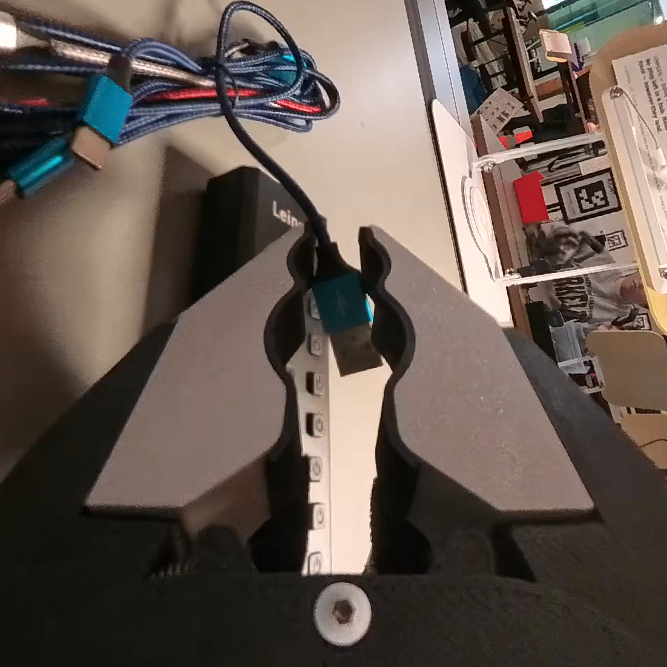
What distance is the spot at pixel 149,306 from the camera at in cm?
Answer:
14.7
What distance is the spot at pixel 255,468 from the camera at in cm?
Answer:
7.2
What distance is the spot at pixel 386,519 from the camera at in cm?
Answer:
22.3
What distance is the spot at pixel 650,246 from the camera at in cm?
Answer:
44.6
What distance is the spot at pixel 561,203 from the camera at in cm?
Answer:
271.5
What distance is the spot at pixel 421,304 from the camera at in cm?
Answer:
10.3
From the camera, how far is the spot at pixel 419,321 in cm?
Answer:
9.9
